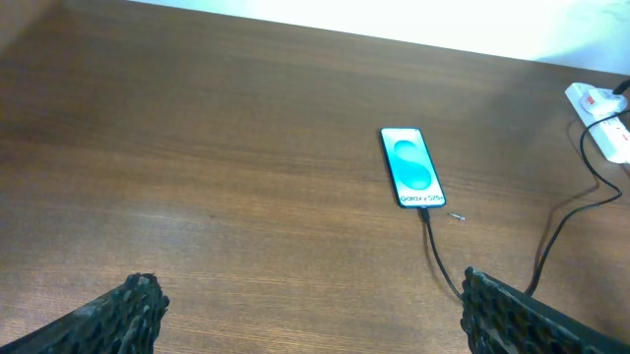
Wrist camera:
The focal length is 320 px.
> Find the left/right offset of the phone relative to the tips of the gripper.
right: 15.3 centimeters
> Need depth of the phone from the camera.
51.2 centimeters
